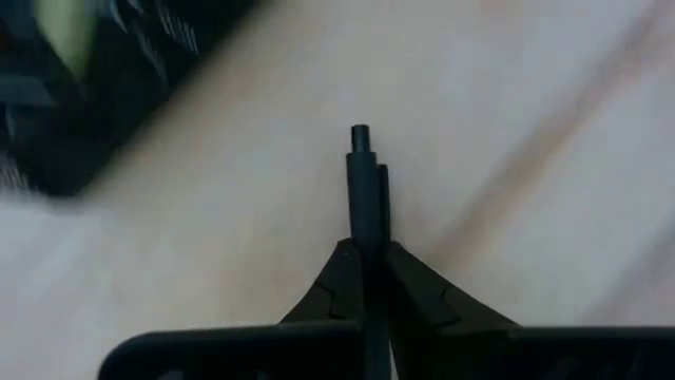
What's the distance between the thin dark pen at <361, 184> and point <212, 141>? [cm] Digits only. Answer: 6.4
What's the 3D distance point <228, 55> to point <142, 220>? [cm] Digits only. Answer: 7.4
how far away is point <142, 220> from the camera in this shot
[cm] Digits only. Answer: 13.1
